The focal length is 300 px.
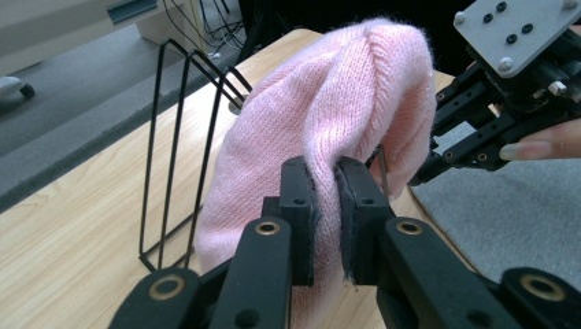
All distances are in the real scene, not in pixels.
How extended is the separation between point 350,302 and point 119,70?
172.4cm

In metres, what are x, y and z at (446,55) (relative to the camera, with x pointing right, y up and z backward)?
(0.586, 0.406, -1.105)

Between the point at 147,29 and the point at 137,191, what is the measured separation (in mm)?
1730

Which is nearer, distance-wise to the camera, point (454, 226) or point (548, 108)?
point (548, 108)

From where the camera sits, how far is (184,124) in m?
0.40

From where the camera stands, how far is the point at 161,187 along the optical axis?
0.33 m

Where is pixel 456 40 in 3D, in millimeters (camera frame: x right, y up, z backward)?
(597, 440, -1050)

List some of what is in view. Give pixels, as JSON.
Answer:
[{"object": "pink knit", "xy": [329, 130]}]

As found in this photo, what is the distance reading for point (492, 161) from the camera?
20.3 centimetres

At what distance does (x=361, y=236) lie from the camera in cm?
7.9

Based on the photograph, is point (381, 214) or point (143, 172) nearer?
point (381, 214)

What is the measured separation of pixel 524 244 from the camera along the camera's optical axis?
0.28 metres

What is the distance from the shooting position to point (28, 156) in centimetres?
115.9

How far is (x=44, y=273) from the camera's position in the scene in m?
0.27

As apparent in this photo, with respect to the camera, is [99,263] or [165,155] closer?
[99,263]

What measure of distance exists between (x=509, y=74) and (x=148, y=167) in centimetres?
23.8

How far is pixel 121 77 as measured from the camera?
59.71 inches

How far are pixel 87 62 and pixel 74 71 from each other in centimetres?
9.6
